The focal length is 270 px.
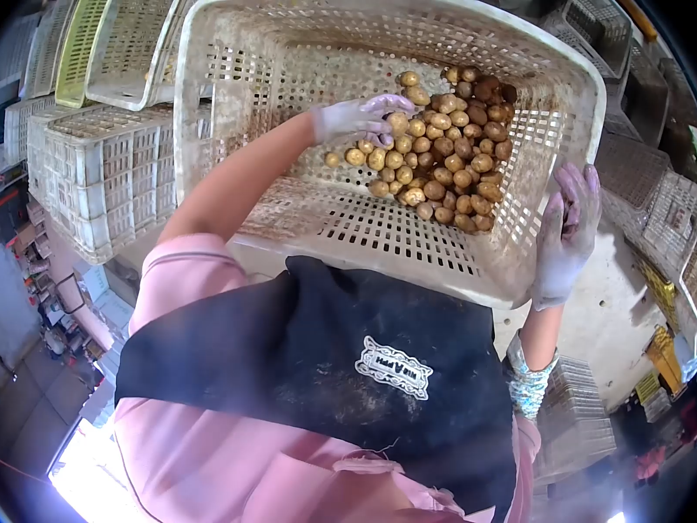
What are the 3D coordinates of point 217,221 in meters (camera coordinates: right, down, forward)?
(-0.153, -0.049, 0.286)

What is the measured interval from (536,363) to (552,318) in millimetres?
67

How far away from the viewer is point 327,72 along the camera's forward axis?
1.457 ft

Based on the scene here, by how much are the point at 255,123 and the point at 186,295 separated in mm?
422

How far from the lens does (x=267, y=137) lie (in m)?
0.310

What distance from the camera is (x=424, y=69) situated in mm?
405

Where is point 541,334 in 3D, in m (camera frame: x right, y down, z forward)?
(0.247, 0.089, 0.266)

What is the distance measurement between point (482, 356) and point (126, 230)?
2.320 feet

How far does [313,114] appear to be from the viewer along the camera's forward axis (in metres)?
0.332

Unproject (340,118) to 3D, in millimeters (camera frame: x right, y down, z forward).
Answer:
(-10, -196, 330)

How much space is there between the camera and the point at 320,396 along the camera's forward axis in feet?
0.500

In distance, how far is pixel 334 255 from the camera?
341mm

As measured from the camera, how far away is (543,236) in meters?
0.234

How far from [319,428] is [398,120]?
39.1cm

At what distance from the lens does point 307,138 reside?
34.7cm

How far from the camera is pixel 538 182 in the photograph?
1.015 ft

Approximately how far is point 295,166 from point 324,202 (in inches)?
5.92
